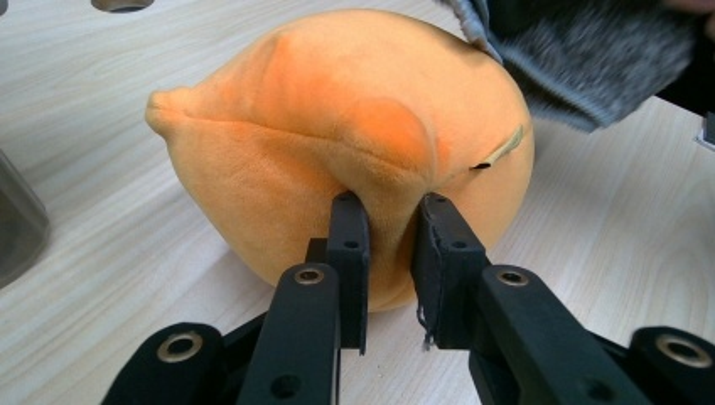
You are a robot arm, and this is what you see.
In this picture, how far from the camera is the plush at (338, 134) (cm)? 9.5
Where along the depth axis is the point at (164, 279), counting from the camera (cm)? 17.1
If I'm looking through this camera, how far away is the point at (634, 189) (cm)? 24.8
depth of the point at (580, 152)
[cm] 26.6
By how much does the camera's distance to the point at (683, 127) exceed its distance to the point at (592, 220) (cm)? 7.5
